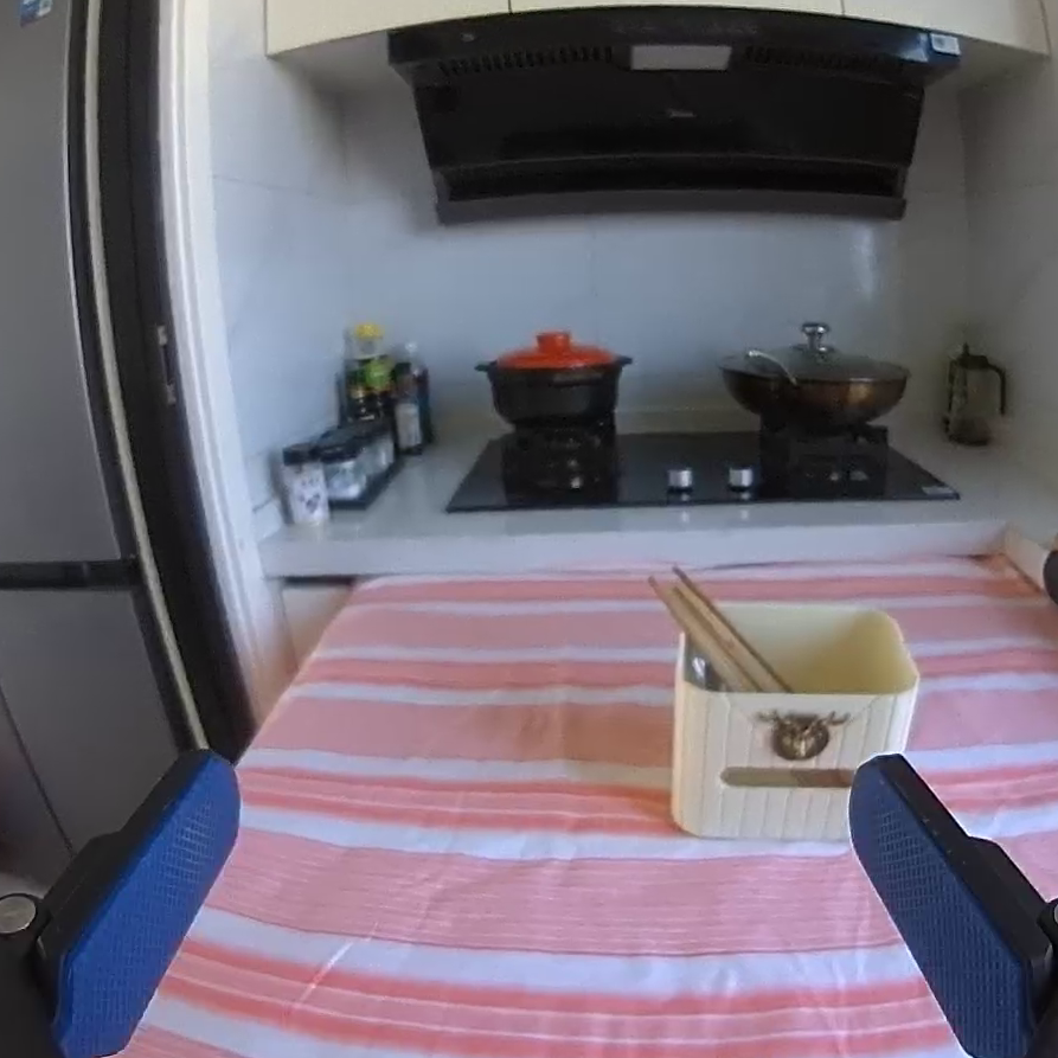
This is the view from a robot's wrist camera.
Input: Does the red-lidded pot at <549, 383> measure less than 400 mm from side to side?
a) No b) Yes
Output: b
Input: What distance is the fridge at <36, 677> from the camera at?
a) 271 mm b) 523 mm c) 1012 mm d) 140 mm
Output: c
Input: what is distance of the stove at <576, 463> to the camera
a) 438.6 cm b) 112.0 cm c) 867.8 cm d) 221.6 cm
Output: b
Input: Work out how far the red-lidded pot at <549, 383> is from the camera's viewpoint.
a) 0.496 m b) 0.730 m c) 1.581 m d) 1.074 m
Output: d
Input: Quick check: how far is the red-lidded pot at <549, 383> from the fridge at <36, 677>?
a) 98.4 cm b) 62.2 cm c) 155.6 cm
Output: a
